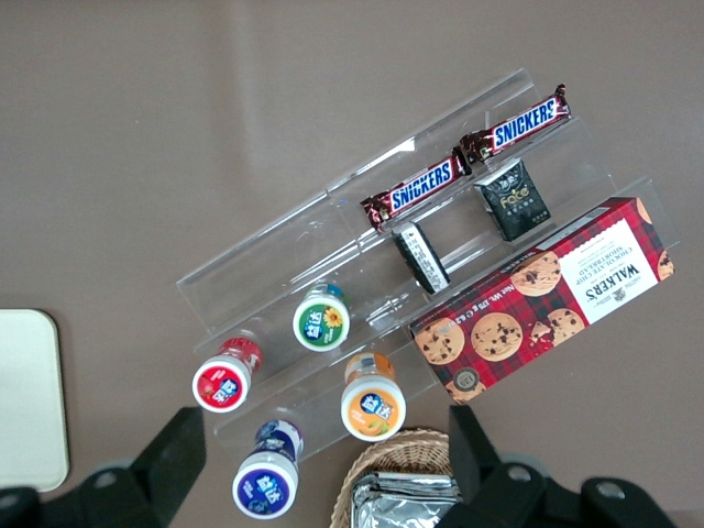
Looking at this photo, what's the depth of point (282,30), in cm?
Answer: approximately 55.0 cm
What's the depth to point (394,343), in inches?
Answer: approximately 22.6 in
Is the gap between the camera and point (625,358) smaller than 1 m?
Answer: yes
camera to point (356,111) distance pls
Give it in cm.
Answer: approximately 56.5 cm
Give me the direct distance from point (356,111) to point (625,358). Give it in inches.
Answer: approximately 19.6 in
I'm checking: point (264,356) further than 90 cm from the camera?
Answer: no
